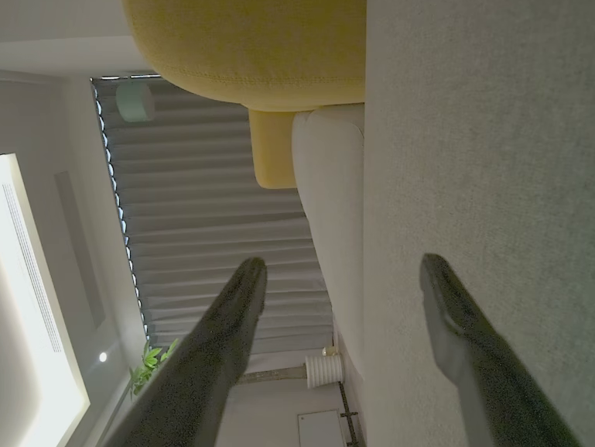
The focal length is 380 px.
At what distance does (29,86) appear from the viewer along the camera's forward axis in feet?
10.780

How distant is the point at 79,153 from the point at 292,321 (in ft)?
9.094

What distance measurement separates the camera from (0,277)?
293.9cm

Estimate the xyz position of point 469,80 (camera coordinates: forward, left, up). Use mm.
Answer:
(173, -80, 67)

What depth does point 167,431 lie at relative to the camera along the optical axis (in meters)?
0.062

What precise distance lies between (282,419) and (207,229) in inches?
79.38

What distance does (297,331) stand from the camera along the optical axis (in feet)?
14.696

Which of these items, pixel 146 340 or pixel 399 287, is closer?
pixel 399 287

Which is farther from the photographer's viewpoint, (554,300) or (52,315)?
(52,315)

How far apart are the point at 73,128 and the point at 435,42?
4288 millimetres

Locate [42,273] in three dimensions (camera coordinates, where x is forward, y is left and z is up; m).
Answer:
(3.213, 2.029, -0.405)

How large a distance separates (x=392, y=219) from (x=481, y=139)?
0.133 meters

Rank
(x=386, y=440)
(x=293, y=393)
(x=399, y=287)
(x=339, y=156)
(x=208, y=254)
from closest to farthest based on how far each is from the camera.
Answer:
(x=399, y=287)
(x=386, y=440)
(x=339, y=156)
(x=293, y=393)
(x=208, y=254)

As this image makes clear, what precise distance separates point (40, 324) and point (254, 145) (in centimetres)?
230.8

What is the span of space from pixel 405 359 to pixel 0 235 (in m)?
3.512

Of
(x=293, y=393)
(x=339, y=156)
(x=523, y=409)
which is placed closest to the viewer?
(x=523, y=409)

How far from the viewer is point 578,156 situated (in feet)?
0.378

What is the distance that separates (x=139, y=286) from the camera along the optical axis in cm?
428.2

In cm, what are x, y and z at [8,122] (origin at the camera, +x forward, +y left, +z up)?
(302.5, 213.4, 75.1)

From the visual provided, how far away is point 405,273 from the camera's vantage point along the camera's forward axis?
10.56 inches

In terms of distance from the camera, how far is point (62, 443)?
10.750 feet

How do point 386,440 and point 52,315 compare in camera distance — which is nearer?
point 386,440

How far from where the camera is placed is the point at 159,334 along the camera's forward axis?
444.4 centimetres
